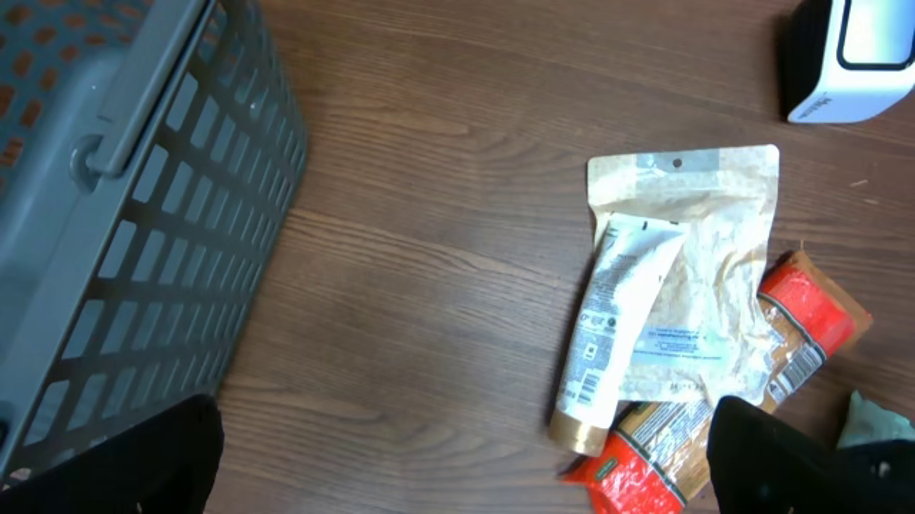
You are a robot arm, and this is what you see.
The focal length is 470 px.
gripper pushed 0.06 m where it points... still short of the grey basket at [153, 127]?
(A) Yes
(B) No
(A)

Check whether the white tube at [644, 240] sits less than 0.2 m away from the jaw tips.
(A) Yes
(B) No
(B)

The grey basket sits on which side of the fingers, left or right?
(A) left
(B) right
(A)

